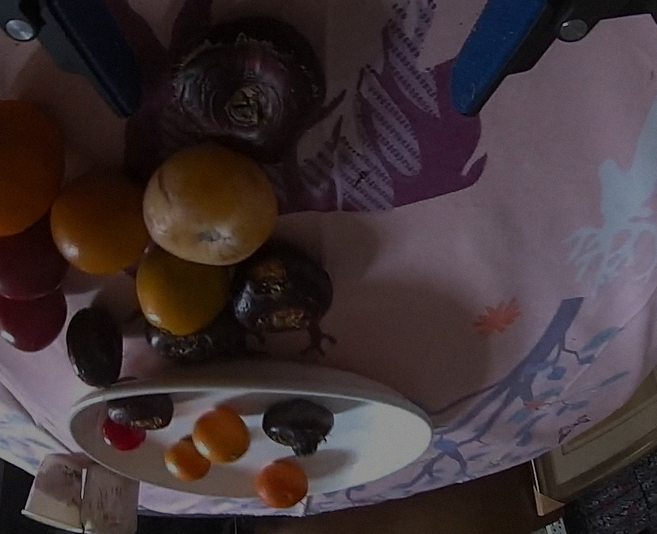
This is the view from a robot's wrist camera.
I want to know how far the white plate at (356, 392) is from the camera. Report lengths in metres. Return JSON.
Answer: {"answer_m": 0.184}
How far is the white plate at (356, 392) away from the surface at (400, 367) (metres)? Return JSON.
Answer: {"answer_m": 0.066}
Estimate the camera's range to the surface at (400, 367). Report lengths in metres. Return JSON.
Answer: {"answer_m": 0.243}
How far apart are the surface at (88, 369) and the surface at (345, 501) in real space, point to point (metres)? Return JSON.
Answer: {"answer_m": 0.437}
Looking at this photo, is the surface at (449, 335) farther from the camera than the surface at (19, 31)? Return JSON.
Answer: {"answer": true}
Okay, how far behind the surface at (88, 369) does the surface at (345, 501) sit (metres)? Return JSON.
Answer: {"answer_m": 0.314}
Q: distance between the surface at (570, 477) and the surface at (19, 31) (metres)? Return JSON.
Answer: {"answer_m": 1.310}
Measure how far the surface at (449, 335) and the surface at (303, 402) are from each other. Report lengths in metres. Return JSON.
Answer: {"answer_m": 0.097}
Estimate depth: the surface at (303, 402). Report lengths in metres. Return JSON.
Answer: {"answer_m": 0.236}
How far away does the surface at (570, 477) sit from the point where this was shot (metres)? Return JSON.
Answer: {"answer_m": 0.872}
